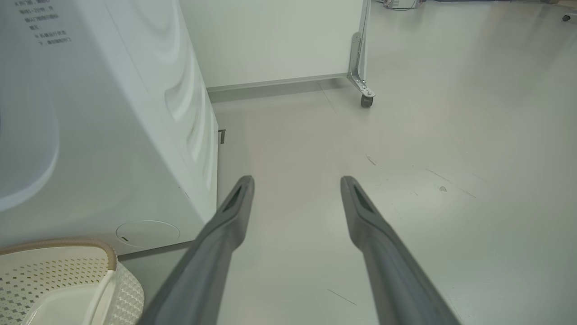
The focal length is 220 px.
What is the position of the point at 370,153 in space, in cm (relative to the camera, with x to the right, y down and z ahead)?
(24.6, -2.3, 65.7)

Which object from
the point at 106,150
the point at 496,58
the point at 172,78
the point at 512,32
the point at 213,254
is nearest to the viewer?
the point at 213,254

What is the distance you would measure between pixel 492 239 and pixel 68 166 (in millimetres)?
742

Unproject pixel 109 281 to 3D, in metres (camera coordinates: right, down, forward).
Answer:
(-0.237, 0.161, 0.285)

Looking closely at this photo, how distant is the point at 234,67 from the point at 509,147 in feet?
3.043

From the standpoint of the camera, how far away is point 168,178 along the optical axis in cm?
31.5

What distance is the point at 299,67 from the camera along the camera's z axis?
0.845m

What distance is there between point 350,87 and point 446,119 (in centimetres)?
37.9

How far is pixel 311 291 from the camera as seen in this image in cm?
39.4

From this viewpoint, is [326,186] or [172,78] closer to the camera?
[172,78]

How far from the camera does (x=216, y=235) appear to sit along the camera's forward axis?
68 millimetres

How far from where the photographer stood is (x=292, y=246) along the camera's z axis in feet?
1.507

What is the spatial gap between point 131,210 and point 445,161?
748mm

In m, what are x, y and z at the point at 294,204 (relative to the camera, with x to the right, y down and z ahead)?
(0.017, 0.104, 0.535)

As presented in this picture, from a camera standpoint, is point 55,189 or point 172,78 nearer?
point 55,189

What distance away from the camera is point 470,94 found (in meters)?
0.877

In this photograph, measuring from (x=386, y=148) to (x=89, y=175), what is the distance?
0.682m

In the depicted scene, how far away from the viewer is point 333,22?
74.8 cm

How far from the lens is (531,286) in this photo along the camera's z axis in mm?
374

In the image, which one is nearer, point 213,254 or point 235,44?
point 213,254

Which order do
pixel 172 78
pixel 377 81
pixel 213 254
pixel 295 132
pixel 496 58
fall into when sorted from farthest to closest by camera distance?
1. pixel 496 58
2. pixel 377 81
3. pixel 295 132
4. pixel 172 78
5. pixel 213 254

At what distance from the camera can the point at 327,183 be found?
578 mm

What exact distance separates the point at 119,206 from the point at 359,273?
1.389 ft
